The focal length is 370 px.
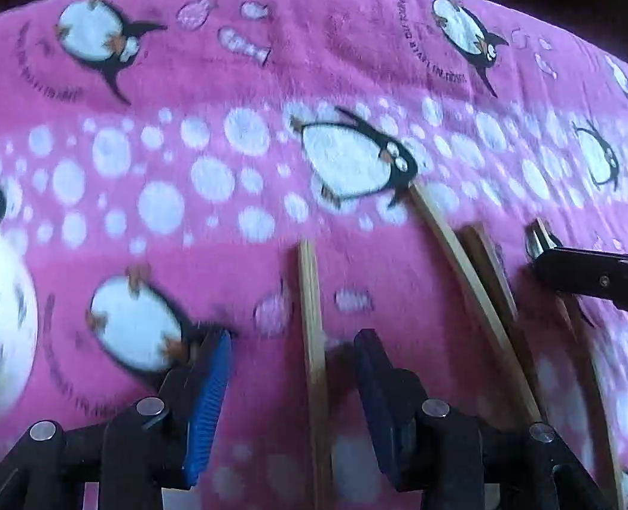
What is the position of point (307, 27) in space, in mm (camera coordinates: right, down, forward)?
(-2, -107, 150)

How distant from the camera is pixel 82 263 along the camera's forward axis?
0.121 metres

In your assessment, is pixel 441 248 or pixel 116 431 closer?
pixel 116 431

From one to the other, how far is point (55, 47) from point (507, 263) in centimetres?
23.4

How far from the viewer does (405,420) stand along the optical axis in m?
0.076

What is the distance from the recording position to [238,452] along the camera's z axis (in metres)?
0.104

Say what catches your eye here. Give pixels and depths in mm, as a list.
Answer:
- pink penguin towel (235,70): 149 mm

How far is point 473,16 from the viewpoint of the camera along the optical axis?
0.169 metres

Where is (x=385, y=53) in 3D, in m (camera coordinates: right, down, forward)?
(0.037, -0.100, 0.162)

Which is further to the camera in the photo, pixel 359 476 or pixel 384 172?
pixel 384 172

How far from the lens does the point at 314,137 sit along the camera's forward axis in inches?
6.27

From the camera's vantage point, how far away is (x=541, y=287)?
0.153 meters

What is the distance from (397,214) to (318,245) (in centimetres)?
3.8

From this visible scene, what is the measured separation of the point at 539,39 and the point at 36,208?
0.307m

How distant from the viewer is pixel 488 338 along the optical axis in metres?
0.135

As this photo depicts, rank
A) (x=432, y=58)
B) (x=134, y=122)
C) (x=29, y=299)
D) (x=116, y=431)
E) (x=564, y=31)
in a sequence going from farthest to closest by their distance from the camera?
(x=564, y=31), (x=432, y=58), (x=134, y=122), (x=29, y=299), (x=116, y=431)

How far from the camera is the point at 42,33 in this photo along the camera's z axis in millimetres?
115

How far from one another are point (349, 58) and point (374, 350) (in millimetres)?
133
